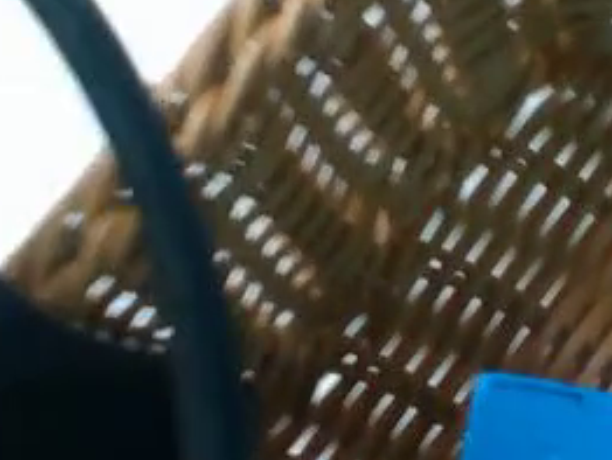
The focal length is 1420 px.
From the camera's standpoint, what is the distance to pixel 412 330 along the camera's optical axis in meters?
0.34

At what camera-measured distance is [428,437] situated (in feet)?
1.06

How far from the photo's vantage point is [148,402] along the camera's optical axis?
23.9cm

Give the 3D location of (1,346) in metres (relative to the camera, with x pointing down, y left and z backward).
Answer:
(0.017, 0.044, -0.212)

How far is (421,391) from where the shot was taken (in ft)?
1.08

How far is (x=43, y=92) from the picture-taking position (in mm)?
436

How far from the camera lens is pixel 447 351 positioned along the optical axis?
33.1 cm

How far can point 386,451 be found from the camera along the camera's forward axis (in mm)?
325

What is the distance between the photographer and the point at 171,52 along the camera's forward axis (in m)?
0.43

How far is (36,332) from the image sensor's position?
8.60 inches
